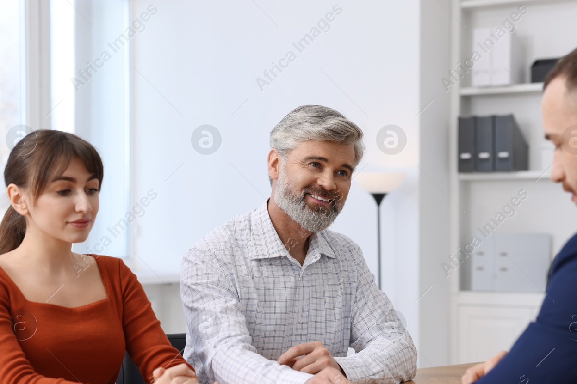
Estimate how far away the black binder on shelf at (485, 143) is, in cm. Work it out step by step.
Opposite edges: (484, 116), (484, 171)
Real span ≈ 30.6 cm
Span in pixels = 171 − 116 = 55 px
Focal length ≈ 710 px
Distance = focal length × real span / span in pixels = 710 × 30.6 / 55 = 395.0 cm
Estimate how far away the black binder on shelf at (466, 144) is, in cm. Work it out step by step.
Opposite edges: (467, 117), (466, 172)
Real span ≈ 31.0 cm
Span in pixels = √((467 − 466)² + (172 − 117)²) = 55 px
Distance = focal length × real span / span in pixels = 710 × 31.0 / 55 = 400.2 cm
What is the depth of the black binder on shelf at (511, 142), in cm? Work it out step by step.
Opposite edges: (509, 114), (511, 171)
Real span ≈ 31.0 cm
Span in pixels = √((511 − 509)² + (171 − 114)²) = 57 px
Distance = focal length × real span / span in pixels = 710 × 31.0 / 57 = 386.1 cm
